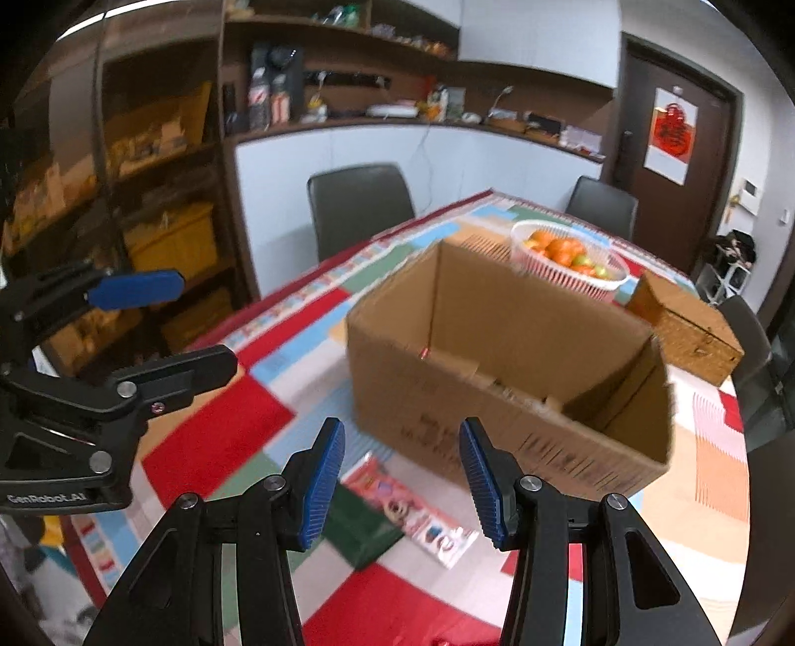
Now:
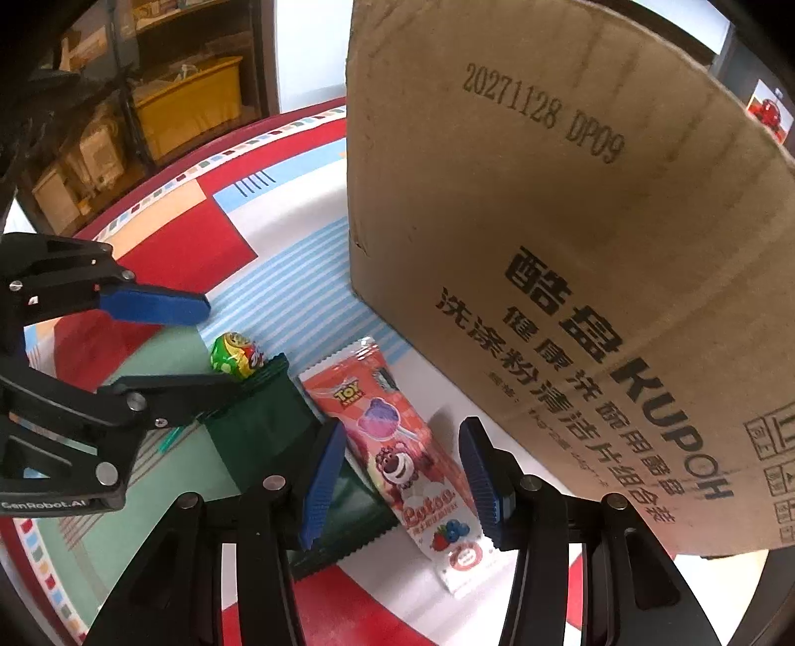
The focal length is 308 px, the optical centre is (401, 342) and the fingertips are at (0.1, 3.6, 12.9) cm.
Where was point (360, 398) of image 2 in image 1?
[373, 481]
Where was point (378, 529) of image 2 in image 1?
[396, 539]
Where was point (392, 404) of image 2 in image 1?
[389, 481]
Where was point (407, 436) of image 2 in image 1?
[400, 494]
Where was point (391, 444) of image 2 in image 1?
[393, 499]
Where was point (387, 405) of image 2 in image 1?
[387, 482]
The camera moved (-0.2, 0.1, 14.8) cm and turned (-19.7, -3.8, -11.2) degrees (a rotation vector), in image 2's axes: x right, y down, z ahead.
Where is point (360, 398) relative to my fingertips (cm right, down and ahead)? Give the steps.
In image 1: (373, 481)
Lens distortion: too large to triangulate
Depth ≈ 13.1 cm
Right of the camera = (x - centre x) · depth / focal length = (360 - 401) · 13.1 / 308 = -1.7 cm
Down from the camera = (y - centre y) · depth / focal length = (398 - 342) · 13.1 / 308 = 2.4 cm
From the fingertips = (right, down, depth) - fingertips = (-1.7, 2.4, 13.1) - (0.1, 3.6, 12.9) = (-1.8, -1.2, 0.2) cm
Between the fingers? maybe
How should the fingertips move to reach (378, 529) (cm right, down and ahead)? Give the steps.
In image 1: (396, 539)
Lens distortion: too large to triangulate
Depth ≈ 11.0 cm
Right of the camera ≈ -0.9 cm
Down from the camera ≈ 7.7 cm
From the fingertips = (right, down, depth) - fingertips = (-0.9, 7.7, 11.0) - (0.1, 3.6, 12.9) = (-1.0, 4.1, -1.9) cm
Between the fingers? no
